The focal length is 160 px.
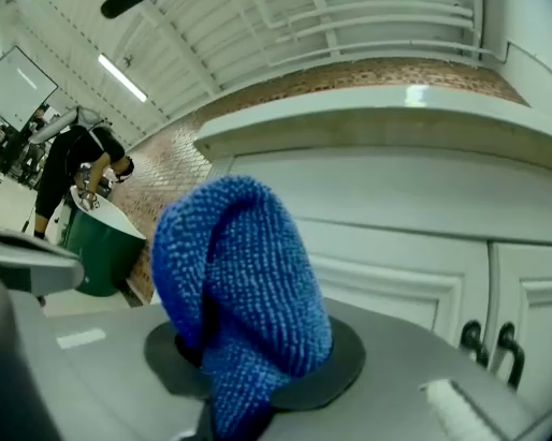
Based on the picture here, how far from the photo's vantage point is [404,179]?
0.12 metres

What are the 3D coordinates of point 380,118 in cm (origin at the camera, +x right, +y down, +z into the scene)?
(9.9, -9.1, 12.1)

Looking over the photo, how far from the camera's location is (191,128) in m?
1.67

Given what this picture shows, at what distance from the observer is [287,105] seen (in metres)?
0.16

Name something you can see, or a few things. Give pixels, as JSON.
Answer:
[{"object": "bunched cloth", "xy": [238, 280]}]

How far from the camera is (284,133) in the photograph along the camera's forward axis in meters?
0.17

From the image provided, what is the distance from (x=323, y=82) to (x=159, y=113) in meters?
3.50

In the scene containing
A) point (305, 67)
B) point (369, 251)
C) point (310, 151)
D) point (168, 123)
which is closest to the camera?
point (369, 251)

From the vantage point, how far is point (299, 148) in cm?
18.5

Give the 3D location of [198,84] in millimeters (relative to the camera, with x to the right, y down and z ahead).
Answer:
(-1191, -2171, 1888)

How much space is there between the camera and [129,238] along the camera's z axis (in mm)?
821

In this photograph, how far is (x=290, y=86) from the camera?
3.894 feet

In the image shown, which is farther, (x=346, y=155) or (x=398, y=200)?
(x=346, y=155)

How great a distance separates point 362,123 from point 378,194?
0.07 m

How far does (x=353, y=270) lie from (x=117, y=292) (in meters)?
1.59

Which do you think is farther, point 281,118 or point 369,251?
point 281,118

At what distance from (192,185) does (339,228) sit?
3.894 ft

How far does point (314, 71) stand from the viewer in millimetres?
1177
